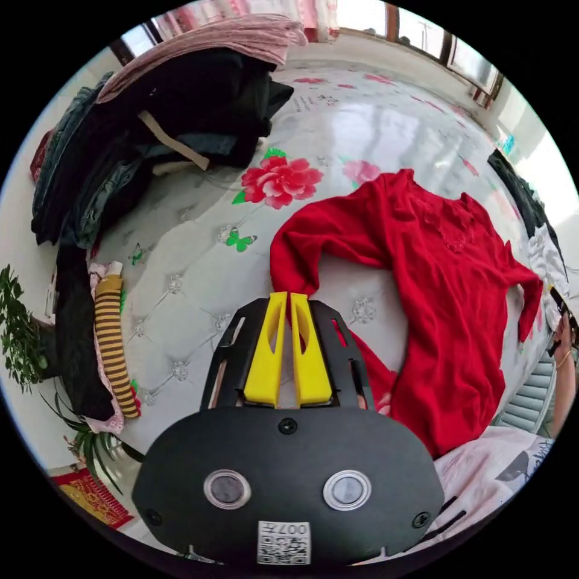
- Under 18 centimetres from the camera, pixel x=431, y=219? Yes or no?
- No.
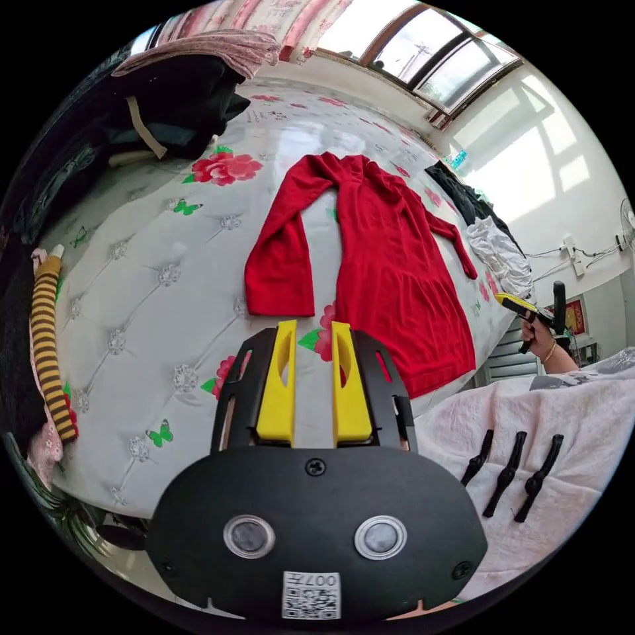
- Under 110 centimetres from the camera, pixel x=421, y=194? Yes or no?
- Yes.
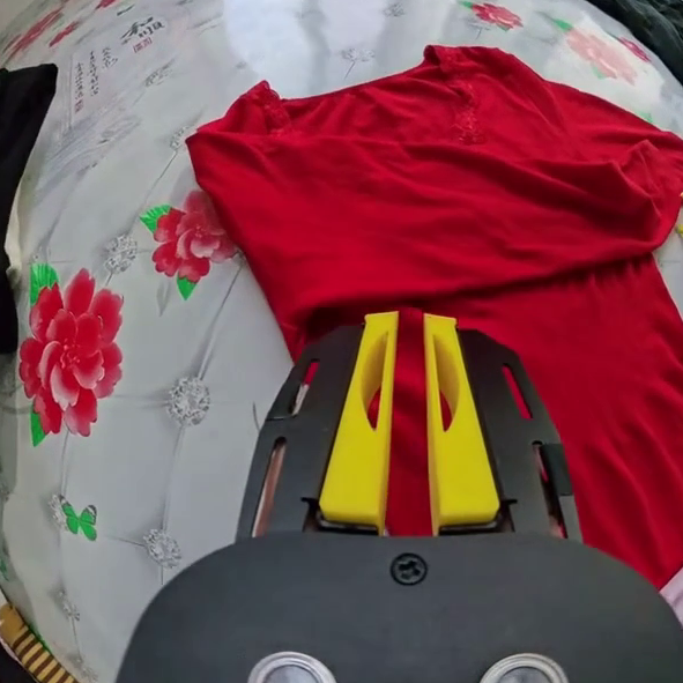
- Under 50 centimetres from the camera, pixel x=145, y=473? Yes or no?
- Yes.
